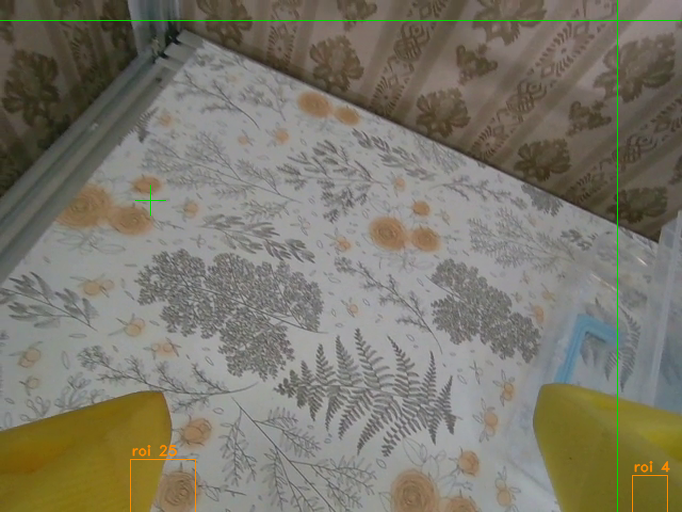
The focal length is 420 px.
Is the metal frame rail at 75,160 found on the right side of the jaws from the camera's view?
No.
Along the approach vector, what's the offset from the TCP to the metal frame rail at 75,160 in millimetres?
The remaining forward travel before the fingers are even with the metal frame rail at 75,160 is 307 mm.
